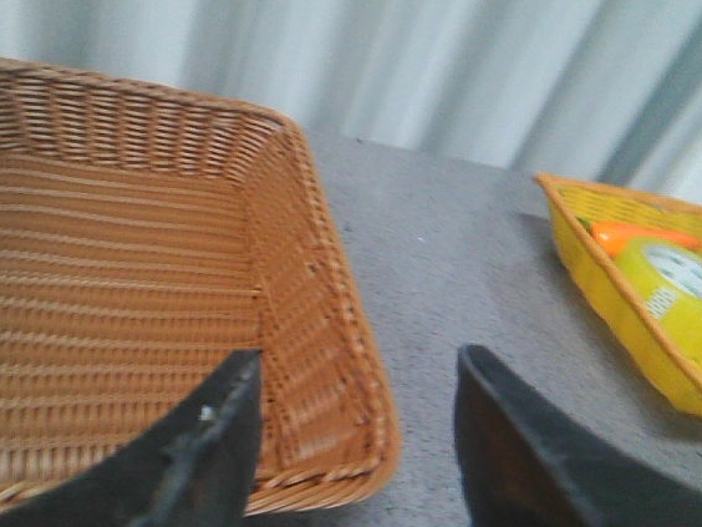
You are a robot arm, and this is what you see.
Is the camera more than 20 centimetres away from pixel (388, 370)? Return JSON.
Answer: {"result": true}
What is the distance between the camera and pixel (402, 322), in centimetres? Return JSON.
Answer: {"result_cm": 43.6}
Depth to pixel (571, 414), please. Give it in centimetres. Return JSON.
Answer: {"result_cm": 41.8}
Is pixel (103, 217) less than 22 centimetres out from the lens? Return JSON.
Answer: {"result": false}
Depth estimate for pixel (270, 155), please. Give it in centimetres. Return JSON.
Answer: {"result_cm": 46.3}
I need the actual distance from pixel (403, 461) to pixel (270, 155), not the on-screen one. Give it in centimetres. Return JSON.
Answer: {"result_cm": 24.4}
